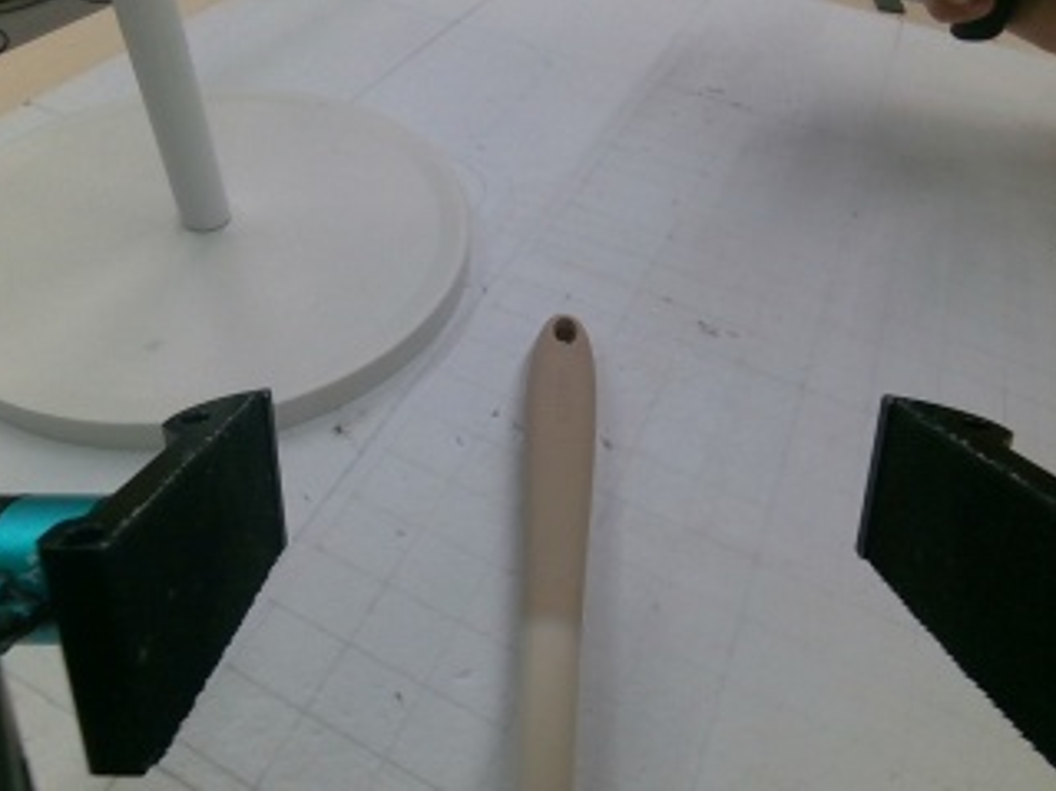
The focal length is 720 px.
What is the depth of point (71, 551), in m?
0.06
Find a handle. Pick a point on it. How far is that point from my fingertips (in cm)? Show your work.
Where the fingertips would meet: pixel (561, 441), depth: about 11.4 cm
Handle: pixel (561, 445), depth: about 22.2 cm
Forward = object depth - fingertip depth = 22.2 - 11.4 = 10.8 cm
Right of the fingertips: about 0.9 cm
Down from the fingertips: about 0.8 cm
Total distance = sqrt(forward^2 + right^2 + down^2) = sqrt(10.8^2 + 0.9^2 + 0.8^2) = 10.9 cm
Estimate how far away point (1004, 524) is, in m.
0.07
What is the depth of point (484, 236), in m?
0.31
